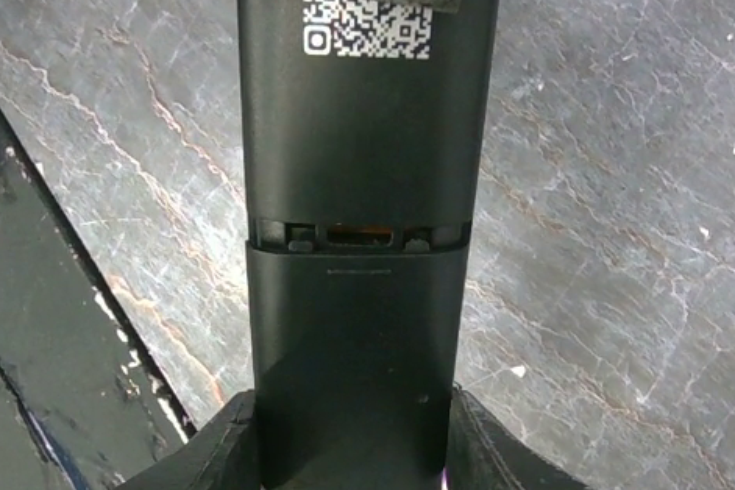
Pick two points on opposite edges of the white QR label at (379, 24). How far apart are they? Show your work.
True span ≈ 1.8 cm
Opposite edges: (303, 20), (431, 27)
Apparent span = sqrt((431 - 303)^2 + (27 - 20)^2) = 128 px
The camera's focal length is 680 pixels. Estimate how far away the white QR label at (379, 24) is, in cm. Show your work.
Distance = focal length * true span / apparent span = 680 * 1.8 / 128 = 9.6 cm
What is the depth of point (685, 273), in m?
0.214
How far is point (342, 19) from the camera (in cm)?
9.6
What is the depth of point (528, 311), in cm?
23.1
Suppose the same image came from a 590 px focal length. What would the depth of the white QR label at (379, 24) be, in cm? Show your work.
Distance = focal length * true span / apparent span = 590 * 1.8 / 128 = 8.3 cm
